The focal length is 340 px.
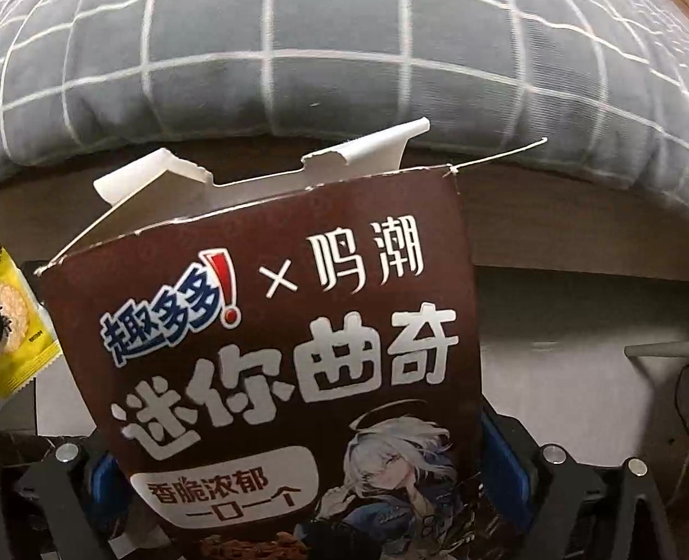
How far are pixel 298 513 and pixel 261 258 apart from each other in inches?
2.29

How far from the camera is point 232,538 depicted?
0.06 meters

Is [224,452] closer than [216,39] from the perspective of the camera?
Yes

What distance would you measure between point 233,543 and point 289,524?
16 millimetres

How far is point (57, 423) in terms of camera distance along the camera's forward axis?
0.47m

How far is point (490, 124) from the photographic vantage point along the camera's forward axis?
118 millimetres

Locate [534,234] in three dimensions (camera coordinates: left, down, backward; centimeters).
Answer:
(-16.1, -3.9, -25.7)

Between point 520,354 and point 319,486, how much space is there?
613 mm

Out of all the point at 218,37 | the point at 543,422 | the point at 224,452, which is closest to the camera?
the point at 224,452

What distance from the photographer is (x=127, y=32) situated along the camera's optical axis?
0.09 meters

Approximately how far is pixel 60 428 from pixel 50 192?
0.60 meters

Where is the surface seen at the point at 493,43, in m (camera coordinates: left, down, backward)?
(-0.059, -0.090, -0.099)

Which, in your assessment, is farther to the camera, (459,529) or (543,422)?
(543,422)

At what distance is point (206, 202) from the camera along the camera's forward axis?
0.211ft

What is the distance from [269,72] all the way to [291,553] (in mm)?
149

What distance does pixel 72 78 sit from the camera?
9.2 cm

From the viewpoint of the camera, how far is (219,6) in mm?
90

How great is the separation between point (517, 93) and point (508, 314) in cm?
55.5

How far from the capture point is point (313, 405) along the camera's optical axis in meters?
0.06

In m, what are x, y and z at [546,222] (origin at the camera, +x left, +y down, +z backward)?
(-0.161, -0.045, -0.236)

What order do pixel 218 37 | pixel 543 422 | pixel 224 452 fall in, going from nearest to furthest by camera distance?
pixel 224 452 < pixel 218 37 < pixel 543 422

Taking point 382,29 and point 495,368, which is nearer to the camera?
point 382,29

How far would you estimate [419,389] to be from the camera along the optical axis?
0.221ft
